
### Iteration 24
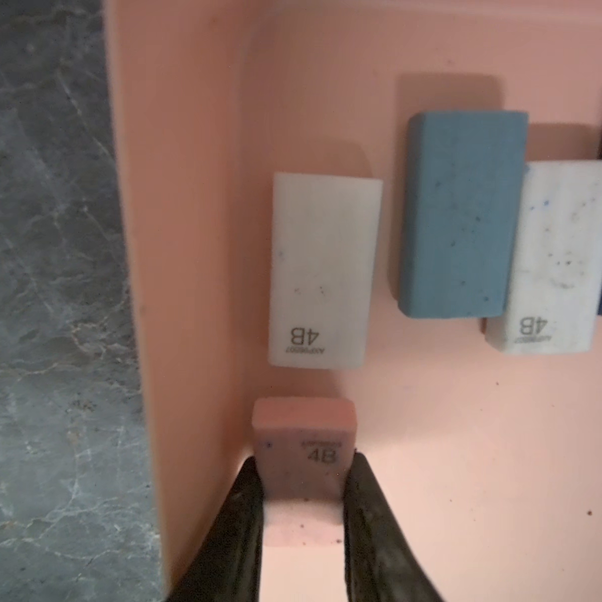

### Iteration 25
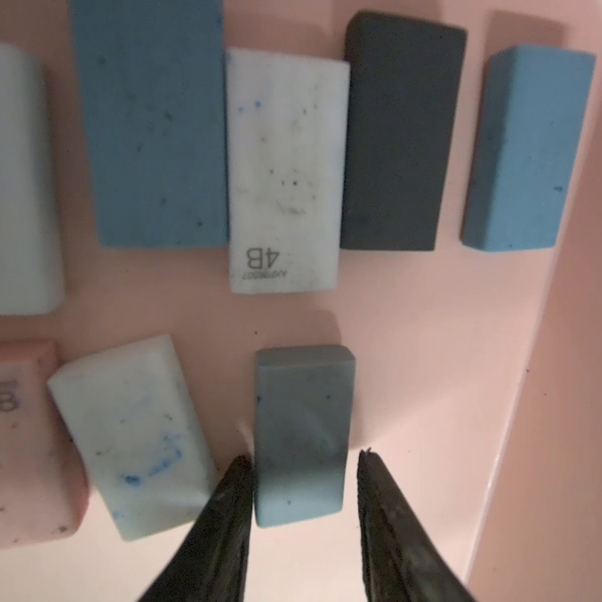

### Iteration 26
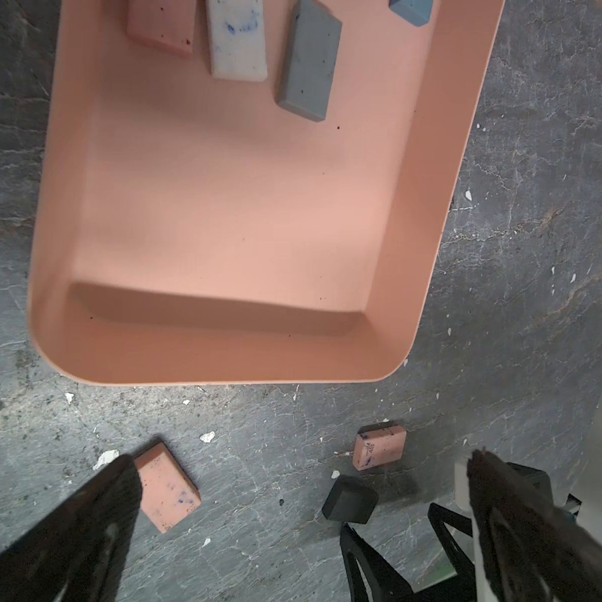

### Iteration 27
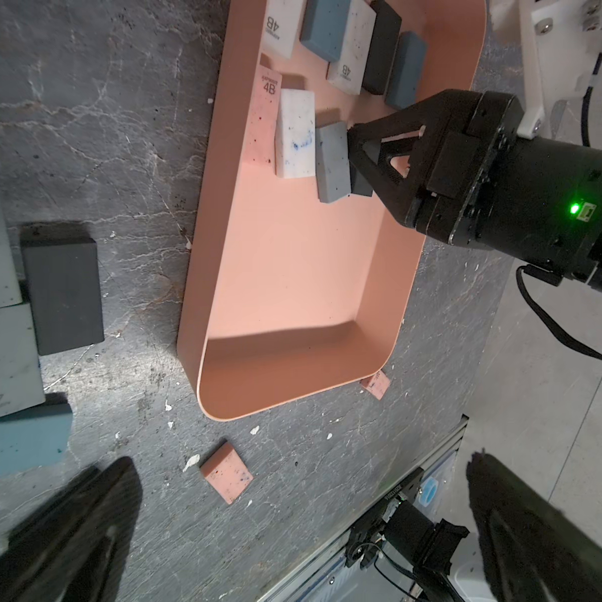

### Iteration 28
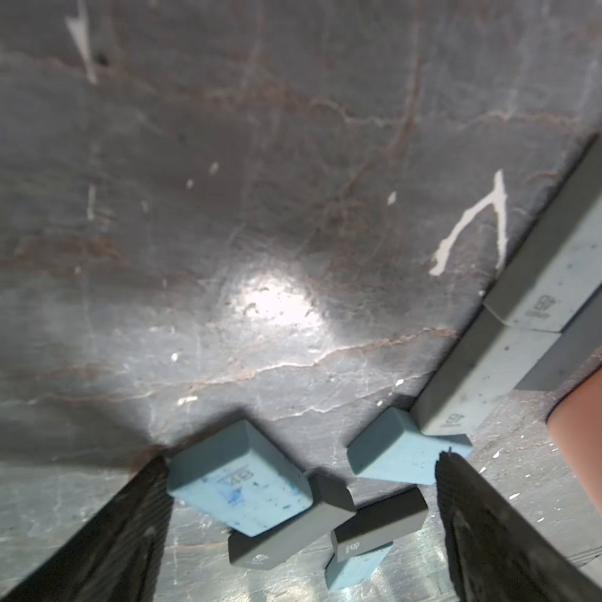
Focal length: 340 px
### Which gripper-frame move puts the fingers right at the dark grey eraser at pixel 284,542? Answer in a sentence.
The TCP reaches the dark grey eraser at pixel 284,542 after a tool-frame translation of 8 millimeters left, 49 millimeters down and 10 millimeters forward.

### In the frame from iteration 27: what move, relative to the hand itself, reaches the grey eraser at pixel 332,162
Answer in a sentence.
The displacement from the fingertips to the grey eraser at pixel 332,162 in the end-effector frame is 17 millimeters right, 58 millimeters up and 161 millimeters forward.

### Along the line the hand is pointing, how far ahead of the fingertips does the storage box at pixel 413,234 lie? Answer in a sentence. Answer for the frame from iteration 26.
Along the tool axis, the storage box at pixel 413,234 sits beyond the tool tip by 133 millimeters.

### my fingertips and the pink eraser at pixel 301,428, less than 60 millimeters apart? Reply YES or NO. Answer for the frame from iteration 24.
YES

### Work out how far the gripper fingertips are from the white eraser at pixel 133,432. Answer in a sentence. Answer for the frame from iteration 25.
The white eraser at pixel 133,432 lies roughly 48 millimeters from the fingertips.

